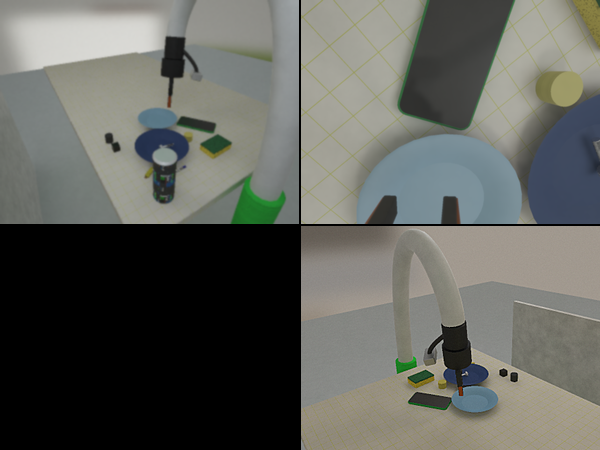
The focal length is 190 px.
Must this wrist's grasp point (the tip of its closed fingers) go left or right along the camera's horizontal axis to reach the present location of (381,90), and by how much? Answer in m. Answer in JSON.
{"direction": "left", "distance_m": 0.040}

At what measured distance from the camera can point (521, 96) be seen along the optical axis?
187 mm

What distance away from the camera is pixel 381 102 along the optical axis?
16.9cm

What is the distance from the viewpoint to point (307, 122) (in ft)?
0.537

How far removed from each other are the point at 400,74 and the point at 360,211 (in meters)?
0.124

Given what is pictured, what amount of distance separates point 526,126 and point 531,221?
4.57 inches

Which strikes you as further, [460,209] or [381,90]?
[460,209]

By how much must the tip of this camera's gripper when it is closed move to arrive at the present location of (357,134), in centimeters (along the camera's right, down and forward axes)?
(-6.3, -4.1, 4.5)

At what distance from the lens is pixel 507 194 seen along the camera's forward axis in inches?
7.54

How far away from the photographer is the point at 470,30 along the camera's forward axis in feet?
0.522

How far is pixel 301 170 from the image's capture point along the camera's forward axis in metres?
0.172

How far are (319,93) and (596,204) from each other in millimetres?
311

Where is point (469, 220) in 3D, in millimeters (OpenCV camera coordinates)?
(20, 114, 204)

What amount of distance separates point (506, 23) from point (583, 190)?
0.662 feet

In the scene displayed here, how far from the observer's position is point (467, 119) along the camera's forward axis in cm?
17.5

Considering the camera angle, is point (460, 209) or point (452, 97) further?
point (460, 209)

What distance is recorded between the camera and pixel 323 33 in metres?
0.151

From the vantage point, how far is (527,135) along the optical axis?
0.647ft

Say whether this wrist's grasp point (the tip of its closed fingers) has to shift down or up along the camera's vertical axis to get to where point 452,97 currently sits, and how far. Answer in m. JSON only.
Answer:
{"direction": "up", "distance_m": 0.074}

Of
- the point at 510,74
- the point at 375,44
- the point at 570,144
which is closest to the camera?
the point at 375,44

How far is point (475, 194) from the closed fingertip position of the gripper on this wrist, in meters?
0.088

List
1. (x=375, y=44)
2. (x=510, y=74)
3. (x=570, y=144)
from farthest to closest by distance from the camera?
(x=570, y=144) → (x=510, y=74) → (x=375, y=44)

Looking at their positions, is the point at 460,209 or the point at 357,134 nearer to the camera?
the point at 357,134

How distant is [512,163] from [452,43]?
134 millimetres

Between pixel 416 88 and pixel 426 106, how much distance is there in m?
0.017

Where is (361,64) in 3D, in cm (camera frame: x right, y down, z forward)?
(-7.4, -3.9, 16.0)

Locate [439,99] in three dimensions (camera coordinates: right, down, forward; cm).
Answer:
(-1.0, -1.1, 16.8)
